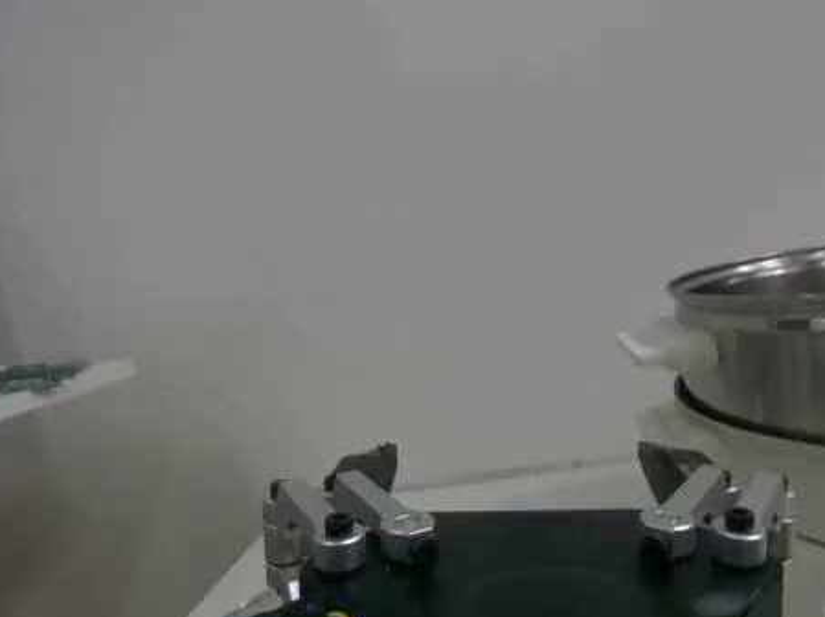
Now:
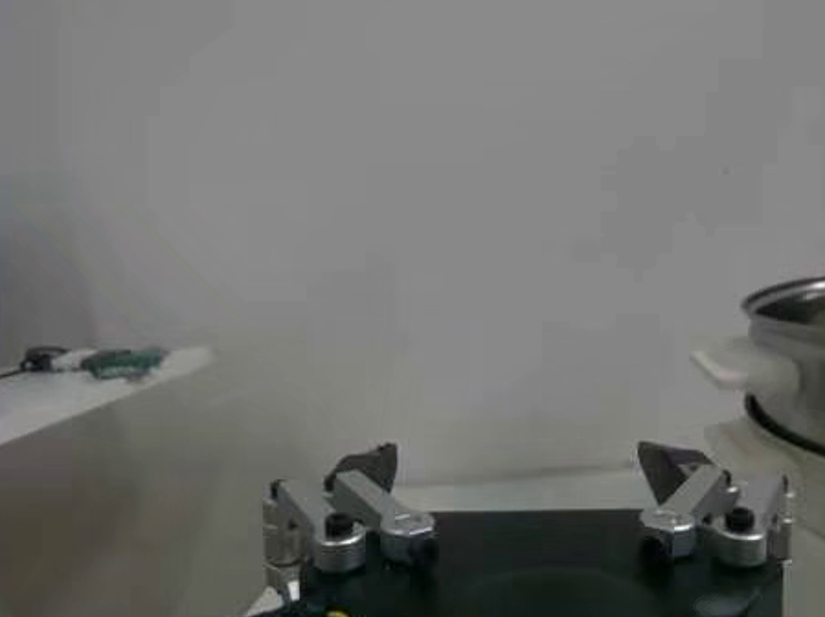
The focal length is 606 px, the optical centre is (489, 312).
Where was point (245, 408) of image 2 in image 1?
[178, 422]
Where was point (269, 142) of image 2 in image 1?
[195, 143]
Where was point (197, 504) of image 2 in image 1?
[130, 526]
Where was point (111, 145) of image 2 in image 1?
[26, 151]
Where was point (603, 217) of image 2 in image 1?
[540, 211]
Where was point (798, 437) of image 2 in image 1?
[725, 415]
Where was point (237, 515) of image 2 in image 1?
[174, 535]
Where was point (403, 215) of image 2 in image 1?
[337, 215]
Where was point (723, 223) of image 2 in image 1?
[658, 213]
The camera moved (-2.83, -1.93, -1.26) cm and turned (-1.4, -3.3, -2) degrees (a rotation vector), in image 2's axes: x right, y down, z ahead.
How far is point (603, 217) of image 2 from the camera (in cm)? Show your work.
Match in image 1: (540, 211)
Lens distortion: small
Without the rotation = (540, 211) rotated by (1.4, 3.3, 2) degrees = (579, 197)
Disparity in x = 579 - 603 = -24 px
Pixels from centre = 579 - 489 = 90 px
Depth = (focal length · move right - pixels from centre · move ahead) / disparity = (606 · (-2.83) - 90 · (-1.26)) / (-24) = (-1714.98 - (-113.4)) / (-24) = -1601.58 / (-24) = 66.7 cm
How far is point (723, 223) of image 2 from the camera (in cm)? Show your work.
Match in image 1: (658, 213)
Lens distortion: small
Without the rotation = (658, 213) rotated by (1.4, 3.3, 2) degrees = (701, 203)
Disparity in x = 701 - 723 = -22 px
Pixels from centre = 701 - 489 = 212 px
Depth = (focal length · move right - pixels from centre · move ahead) / disparity = (606 · (-2.83) - 212 · (-1.26)) / (-22) = (-1714.98 - (-267.12)) / (-22) = -1447.86 / (-22) = 65.8 cm
